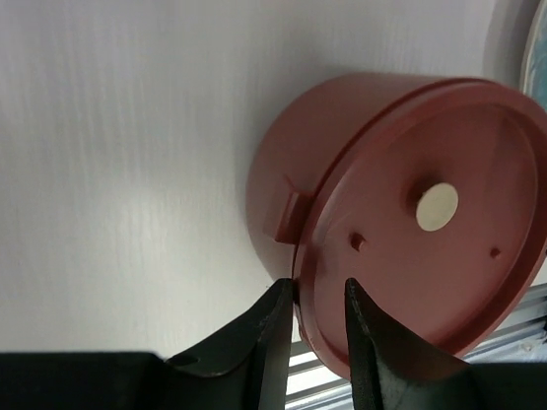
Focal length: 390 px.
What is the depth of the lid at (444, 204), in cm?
16.2
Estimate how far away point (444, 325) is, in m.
0.208
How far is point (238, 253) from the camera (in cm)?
24.2
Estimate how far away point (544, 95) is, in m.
0.282
